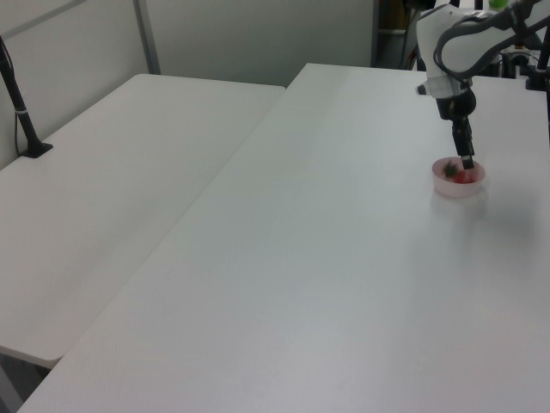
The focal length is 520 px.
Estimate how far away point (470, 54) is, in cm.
96.1
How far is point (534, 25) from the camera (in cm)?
89.4
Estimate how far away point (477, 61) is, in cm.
96.6
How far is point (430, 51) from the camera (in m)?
1.09
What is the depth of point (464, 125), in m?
1.15
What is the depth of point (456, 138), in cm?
113.1
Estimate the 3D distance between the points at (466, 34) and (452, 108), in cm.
20.8
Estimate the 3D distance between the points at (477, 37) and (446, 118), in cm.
23.7
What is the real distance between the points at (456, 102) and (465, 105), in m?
0.02
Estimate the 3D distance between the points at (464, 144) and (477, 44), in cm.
24.7
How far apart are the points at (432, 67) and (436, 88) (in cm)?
4.5
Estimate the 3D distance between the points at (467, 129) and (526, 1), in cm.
32.5
